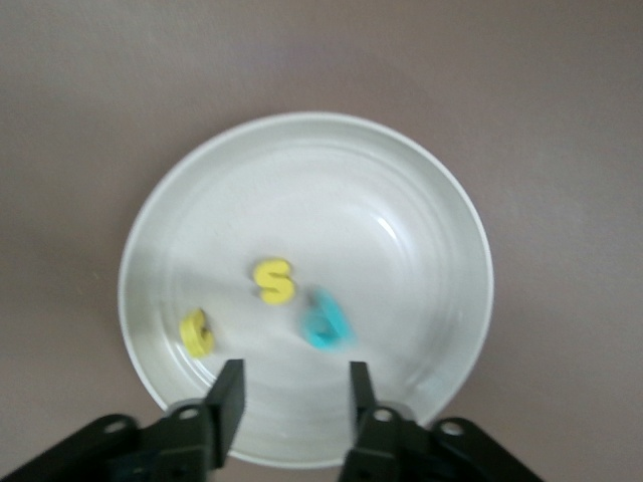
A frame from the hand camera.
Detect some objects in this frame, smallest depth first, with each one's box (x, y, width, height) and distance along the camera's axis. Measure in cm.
yellow letter: [180, 309, 34, 48]; 21.2 cm
white plate: [119, 112, 374, 356]; 21.4 cm
yellow letter: [253, 259, 42, 46]; 21.7 cm

